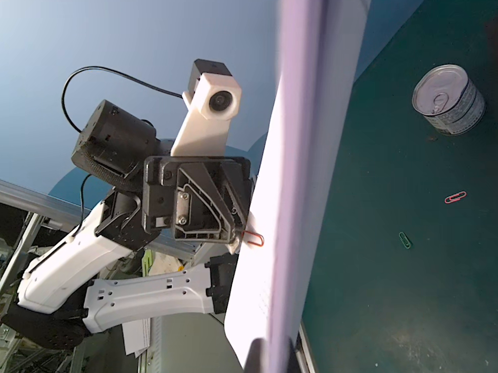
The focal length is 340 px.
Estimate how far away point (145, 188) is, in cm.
31.3
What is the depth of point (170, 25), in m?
0.631
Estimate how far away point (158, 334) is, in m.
0.966
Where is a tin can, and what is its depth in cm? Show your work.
Pixel: (448, 98)
Opposite edges: (425, 75), (474, 124)
Span in the image = sqrt((474 - 425)**2 + (124 - 75)**2) = 69 px
True span ~ 9.6 cm
Distance = focal length * true span / span in the image = 340 * 9.6 / 69 = 47.3 cm
